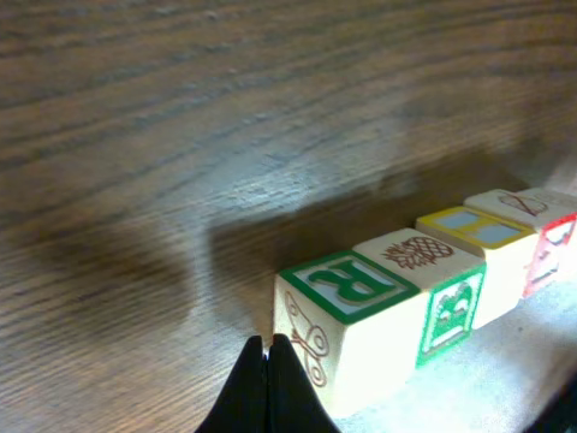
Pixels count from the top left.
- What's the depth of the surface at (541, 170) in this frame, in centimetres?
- About 19.4 centimetres
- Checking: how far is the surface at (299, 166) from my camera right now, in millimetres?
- About 107 millimetres
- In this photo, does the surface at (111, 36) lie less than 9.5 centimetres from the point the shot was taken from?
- Yes
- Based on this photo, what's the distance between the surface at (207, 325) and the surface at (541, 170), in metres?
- About 0.178 metres
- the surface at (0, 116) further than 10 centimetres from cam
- No
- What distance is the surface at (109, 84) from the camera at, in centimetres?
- About 7.3 centimetres
